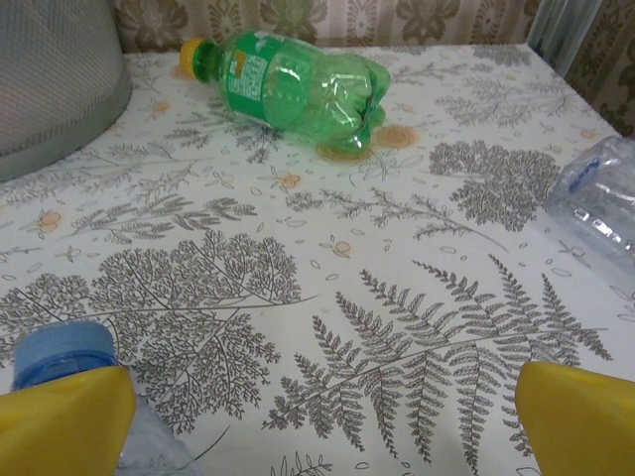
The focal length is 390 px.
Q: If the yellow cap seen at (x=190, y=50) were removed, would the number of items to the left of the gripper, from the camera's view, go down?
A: Yes.
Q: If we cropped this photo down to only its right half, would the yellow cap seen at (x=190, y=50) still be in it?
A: No.
